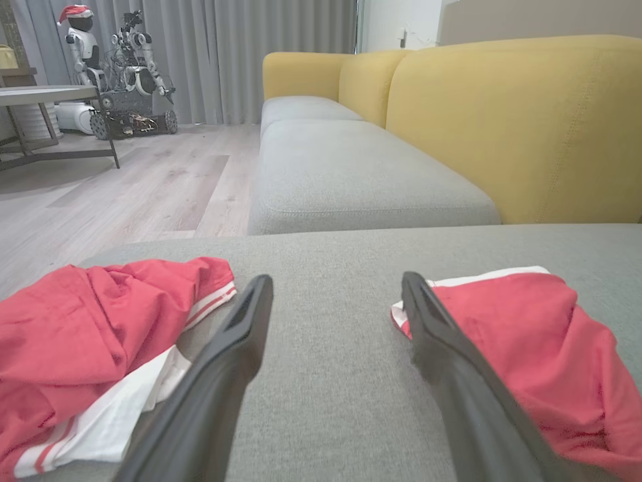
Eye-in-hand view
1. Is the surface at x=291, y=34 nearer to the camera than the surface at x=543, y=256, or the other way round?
That's the surface at x=543, y=256.
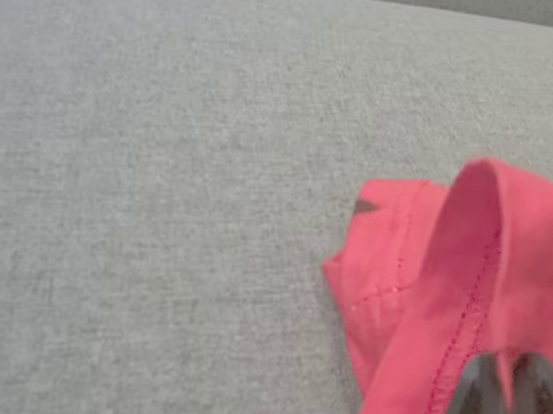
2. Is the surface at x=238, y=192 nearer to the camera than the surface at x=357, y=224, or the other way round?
That's the surface at x=357, y=224.
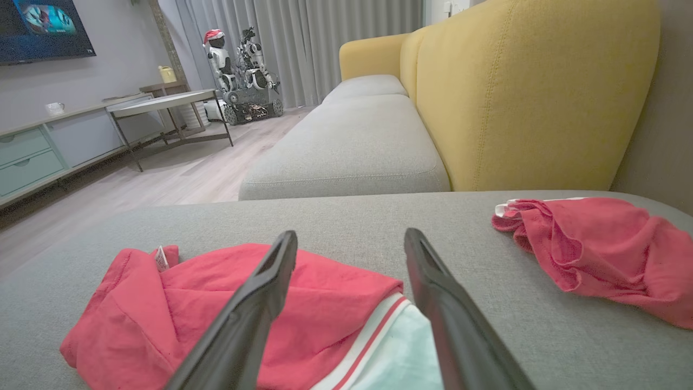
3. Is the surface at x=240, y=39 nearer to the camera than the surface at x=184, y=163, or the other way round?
That's the surface at x=184, y=163.
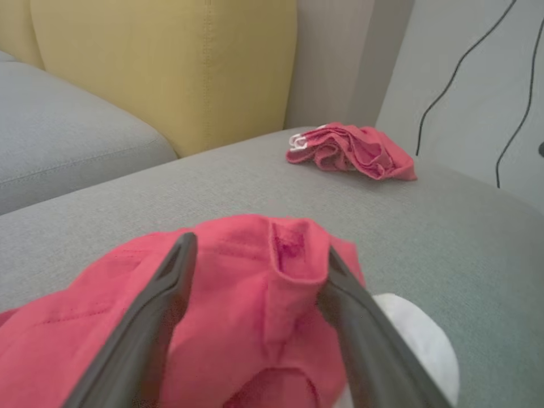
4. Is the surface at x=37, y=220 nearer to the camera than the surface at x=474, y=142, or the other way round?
That's the surface at x=37, y=220.
